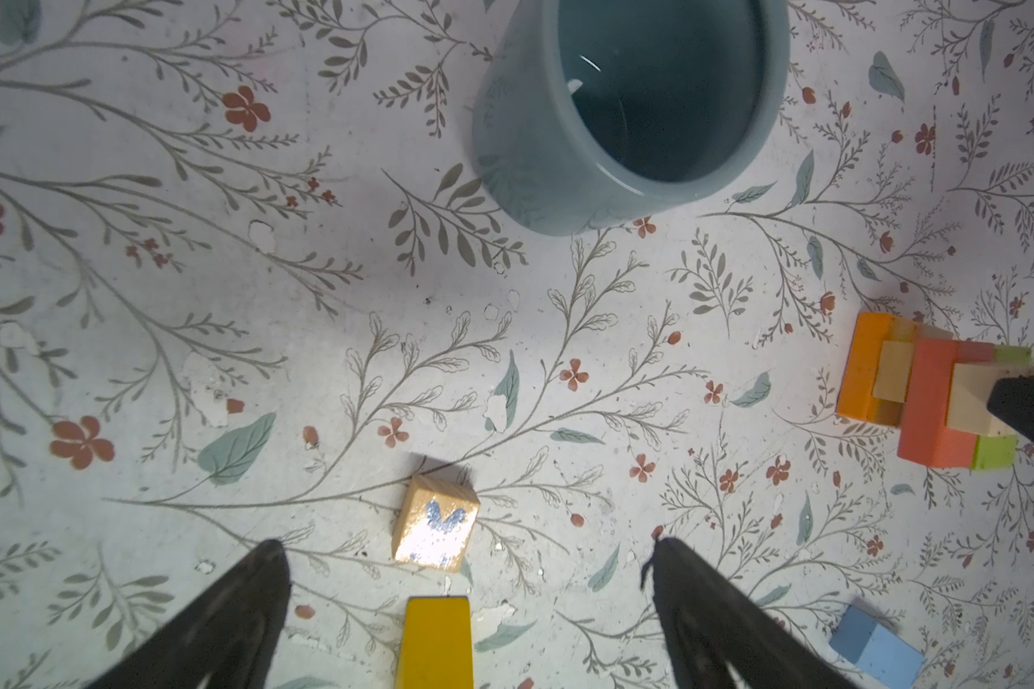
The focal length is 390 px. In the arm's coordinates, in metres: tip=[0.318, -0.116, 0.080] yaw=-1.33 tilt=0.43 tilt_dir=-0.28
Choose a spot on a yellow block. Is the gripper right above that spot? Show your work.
Yellow block: at (436, 644)
Spot straight below the gripper: (430, 446)
Gap right in the picture ~ 0.001 m
Gap up in the picture ~ -0.080 m
Picture right, in the arm's axes = (cos(yaw), sin(yaw)) = (cos(-1.33), sin(-1.33)) = (0.238, -0.971)
Picture up, in the arm's axes = (-sin(yaw), cos(yaw)) = (0.971, 0.238)
Move = gap right * picture right + gap up * picture up = 0.001 * (0.238, -0.971) + (-0.080) * (0.971, 0.238) = (-0.077, -0.020) m
New position = tip + move = (0.318, -0.116) + (-0.077, -0.020) = (0.241, -0.136) m
Distance to move = sqrt((-0.077)**2 + (-0.020)**2) = 0.080 m
Lined up (within 0.02 m)? 0.080 >= 0.02, so no
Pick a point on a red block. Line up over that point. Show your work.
Red block: at (934, 446)
Spot straight below the gripper: (430, 446)
Gap right in the picture ~ 0.247 m
Gap up in the picture ~ -0.006 m
Picture right, in the arm's axes = (cos(yaw), sin(yaw)) = (cos(-1.33), sin(-1.33)) = (0.238, -0.971)
Picture up, in the arm's axes = (-sin(yaw), cos(yaw)) = (0.971, 0.238)
Move = gap right * picture right + gap up * picture up = 0.247 * (0.238, -0.971) + (-0.006) * (0.971, 0.238) = (0.053, -0.241) m
New position = tip + move = (0.318, -0.116) + (0.053, -0.241) = (0.371, -0.357) m
Distance to move = sqrt(0.053**2 + (-0.241)**2) = 0.247 m
Lined up before moving (within 0.02 m)? 0.247 >= 0.02, so no
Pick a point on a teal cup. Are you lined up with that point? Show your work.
Teal cup: at (628, 99)
Spot straight below the gripper: (430, 446)
Gap right in the picture ~ 0.081 m
Gap up in the picture ~ 0.138 m
Picture right, in the arm's axes = (cos(yaw), sin(yaw)) = (cos(-1.33), sin(-1.33)) = (0.238, -0.971)
Picture up, in the arm's axes = (-sin(yaw), cos(yaw)) = (0.971, 0.238)
Move = gap right * picture right + gap up * picture up = 0.081 * (0.238, -0.971) + 0.138 * (0.971, 0.238) = (0.153, -0.046) m
New position = tip + move = (0.318, -0.116) + (0.153, -0.046) = (0.471, -0.162) m
Distance to move = sqrt(0.153**2 + (-0.046)**2) = 0.160 m
Lined up (within 0.02 m)? 0.160 >= 0.02, so no
